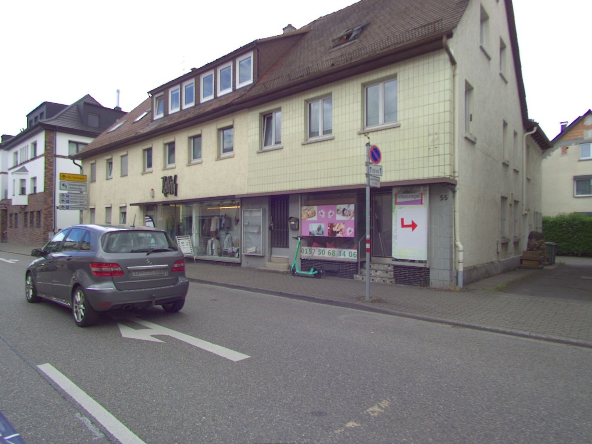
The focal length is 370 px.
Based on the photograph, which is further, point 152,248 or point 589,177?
point 589,177

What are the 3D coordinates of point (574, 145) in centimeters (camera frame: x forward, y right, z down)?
(3179, 2284, -611)

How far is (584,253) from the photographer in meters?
29.1

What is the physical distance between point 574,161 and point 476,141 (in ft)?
91.2

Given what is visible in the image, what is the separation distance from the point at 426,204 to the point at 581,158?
30540 mm

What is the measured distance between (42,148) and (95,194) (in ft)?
36.0

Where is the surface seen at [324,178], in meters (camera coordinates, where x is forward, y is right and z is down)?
(11.12, 0.84, -1.26)

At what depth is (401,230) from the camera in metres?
9.57

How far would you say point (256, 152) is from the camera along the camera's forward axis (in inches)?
509

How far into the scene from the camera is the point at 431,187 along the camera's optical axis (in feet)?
30.0

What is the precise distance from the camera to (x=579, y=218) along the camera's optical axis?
29.1 m

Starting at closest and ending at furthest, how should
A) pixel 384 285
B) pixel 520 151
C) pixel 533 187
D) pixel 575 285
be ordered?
pixel 384 285 → pixel 575 285 → pixel 520 151 → pixel 533 187

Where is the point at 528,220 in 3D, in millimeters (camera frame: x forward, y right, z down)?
(17641, 10639, -67)

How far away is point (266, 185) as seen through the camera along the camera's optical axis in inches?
497

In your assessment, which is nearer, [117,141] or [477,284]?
[477,284]

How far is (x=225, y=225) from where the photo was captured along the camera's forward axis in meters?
15.6

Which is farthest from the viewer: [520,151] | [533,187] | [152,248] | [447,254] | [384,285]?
[533,187]

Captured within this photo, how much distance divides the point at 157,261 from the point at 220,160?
9.52m

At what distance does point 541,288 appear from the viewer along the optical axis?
9795 millimetres

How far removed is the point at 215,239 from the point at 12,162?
102 ft

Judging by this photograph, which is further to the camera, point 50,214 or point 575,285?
point 50,214

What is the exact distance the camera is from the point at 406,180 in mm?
9032

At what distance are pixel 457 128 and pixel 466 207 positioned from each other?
2050 mm
